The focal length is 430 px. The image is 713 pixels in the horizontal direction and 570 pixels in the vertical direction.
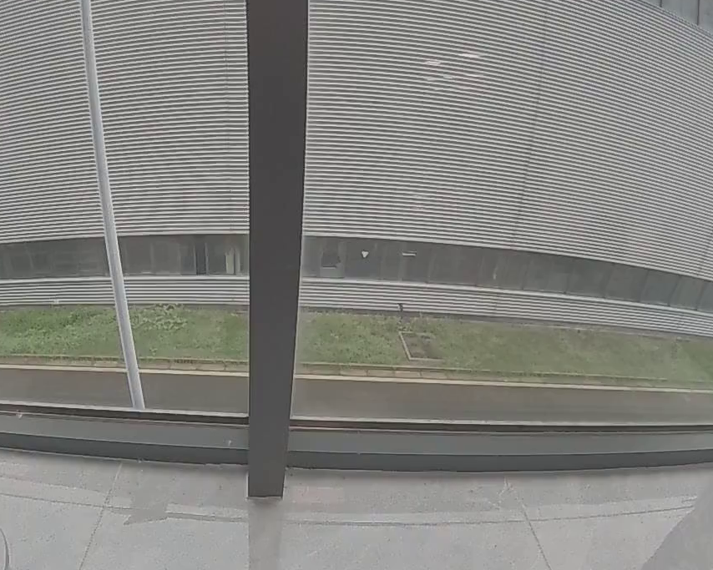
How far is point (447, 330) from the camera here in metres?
0.809

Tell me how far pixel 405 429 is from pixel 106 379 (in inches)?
24.37

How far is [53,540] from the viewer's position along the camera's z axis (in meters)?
0.512

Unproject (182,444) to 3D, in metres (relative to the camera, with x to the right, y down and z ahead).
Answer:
(-0.321, 0.298, 0.735)

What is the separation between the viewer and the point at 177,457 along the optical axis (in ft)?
2.418

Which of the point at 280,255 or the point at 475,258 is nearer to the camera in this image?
the point at 280,255

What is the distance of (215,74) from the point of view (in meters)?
0.605

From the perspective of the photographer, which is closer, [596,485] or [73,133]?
[73,133]

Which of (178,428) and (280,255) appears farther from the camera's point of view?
(178,428)

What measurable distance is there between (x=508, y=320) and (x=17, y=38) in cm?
95.4

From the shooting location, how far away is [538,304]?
2.685 ft

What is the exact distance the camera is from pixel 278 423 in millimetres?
638

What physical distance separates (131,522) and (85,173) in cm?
60.0

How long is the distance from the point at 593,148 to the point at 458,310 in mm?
361

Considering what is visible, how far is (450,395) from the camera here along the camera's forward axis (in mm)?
865

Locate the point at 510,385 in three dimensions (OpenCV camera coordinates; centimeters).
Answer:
(31.6, 19.1, 87.8)

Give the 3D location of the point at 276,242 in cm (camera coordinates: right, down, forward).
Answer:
(-9.5, -5.3, 53.1)

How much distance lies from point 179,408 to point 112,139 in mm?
522

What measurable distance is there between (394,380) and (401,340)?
0.088 metres

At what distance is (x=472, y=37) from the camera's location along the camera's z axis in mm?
636

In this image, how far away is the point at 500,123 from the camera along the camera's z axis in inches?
27.30
